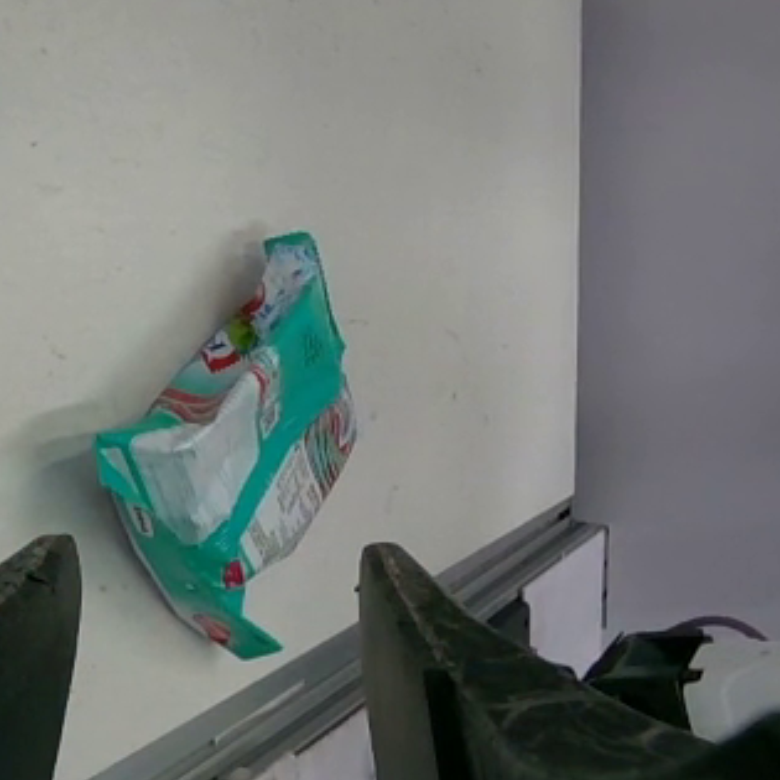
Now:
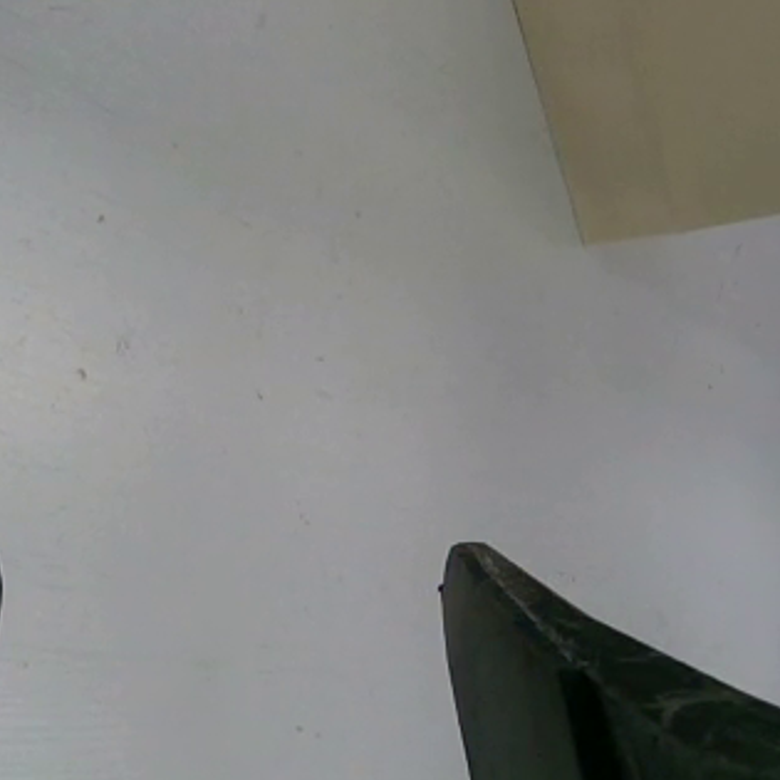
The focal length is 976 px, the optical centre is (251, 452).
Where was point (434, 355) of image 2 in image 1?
[183, 101]
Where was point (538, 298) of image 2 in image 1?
[293, 0]
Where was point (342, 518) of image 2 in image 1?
[110, 332]
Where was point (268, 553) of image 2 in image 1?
[29, 401]
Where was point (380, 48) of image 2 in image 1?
out of view
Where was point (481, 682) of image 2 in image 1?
on the gripper
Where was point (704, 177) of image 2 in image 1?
out of view
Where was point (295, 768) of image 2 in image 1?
[112, 622]
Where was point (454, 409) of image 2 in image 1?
[217, 164]
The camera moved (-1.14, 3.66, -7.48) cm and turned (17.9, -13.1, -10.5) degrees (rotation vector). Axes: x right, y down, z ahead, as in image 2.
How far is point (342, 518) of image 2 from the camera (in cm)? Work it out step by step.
In image 1: (110, 332)
Lens distortion: small
With the camera's turn undone = (110, 332) rotated by (-17.9, 13.1, 10.5) degrees = (331, 636)
Parallax in y = 636 − 518 = 118 px
Pixels from centre = 636 − 452 = 184 px
Depth = (focal length × move down − pixels from centre × move ahead) ÷ parallax = (976 × 3.66 − 184 × (-7.48)) ÷ 118 = (3572.16 − (-1376.32)) ÷ 118 = 4948.48 ÷ 118 = 41.9 cm
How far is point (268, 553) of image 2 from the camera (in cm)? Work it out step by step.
In image 1: (29, 401)
Lens distortion: small
With the camera's turn undone = (29, 401) rotated by (-17.9, 13.1, 10.5) degrees = (238, 689)
Parallax in y = 689 − 553 = 136 px
Pixels from centre = 689 − 452 = 237 px
Depth = (focal length × move down − pixels from centre × move ahead) ÷ parallax = (976 × 3.66 − 237 × (-7.48)) ÷ 136 = (3572.16 − (-1772.76)) ÷ 136 = 5344.92 ÷ 136 = 39.3 cm
